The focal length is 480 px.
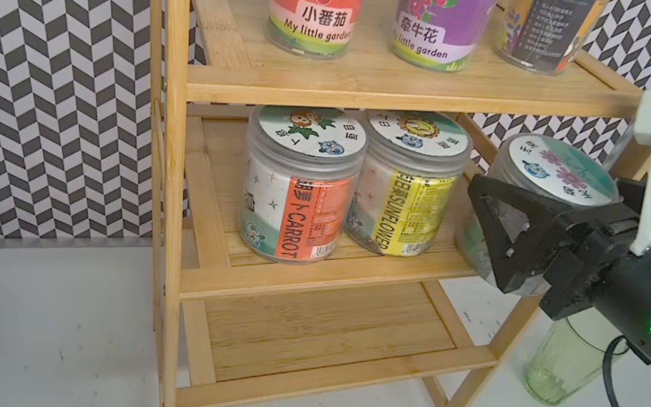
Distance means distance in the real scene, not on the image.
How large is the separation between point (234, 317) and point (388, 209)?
0.20 metres

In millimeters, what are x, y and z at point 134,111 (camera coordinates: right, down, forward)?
(-254, -113, 615)

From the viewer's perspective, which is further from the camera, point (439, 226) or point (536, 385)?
point (536, 385)

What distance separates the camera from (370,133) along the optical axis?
348 millimetres

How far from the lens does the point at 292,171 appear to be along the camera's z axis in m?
0.31

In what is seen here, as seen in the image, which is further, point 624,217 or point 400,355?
point 400,355

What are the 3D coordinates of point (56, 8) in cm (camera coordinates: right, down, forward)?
(-30.7, -20.7, 51.4)

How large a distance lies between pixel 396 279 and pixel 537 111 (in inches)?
5.67

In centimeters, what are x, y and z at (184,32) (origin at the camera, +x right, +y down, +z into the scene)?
(-6.3, -7.1, 20.7)

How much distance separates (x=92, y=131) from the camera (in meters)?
0.61

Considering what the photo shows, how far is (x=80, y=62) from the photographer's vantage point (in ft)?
1.83

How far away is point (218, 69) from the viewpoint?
23.3cm

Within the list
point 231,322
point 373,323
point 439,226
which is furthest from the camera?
point 373,323

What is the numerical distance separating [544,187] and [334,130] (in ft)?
0.45

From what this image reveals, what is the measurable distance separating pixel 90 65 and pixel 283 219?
390mm

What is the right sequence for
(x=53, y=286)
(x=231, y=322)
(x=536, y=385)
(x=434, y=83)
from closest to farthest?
(x=434, y=83) → (x=231, y=322) → (x=53, y=286) → (x=536, y=385)

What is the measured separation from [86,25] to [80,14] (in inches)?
0.50

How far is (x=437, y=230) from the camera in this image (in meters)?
0.39

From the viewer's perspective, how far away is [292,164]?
0.994 feet

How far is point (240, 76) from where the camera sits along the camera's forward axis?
23.4cm

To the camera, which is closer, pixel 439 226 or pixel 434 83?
pixel 434 83

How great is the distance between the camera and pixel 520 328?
0.49 meters

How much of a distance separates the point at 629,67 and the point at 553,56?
61.0 cm
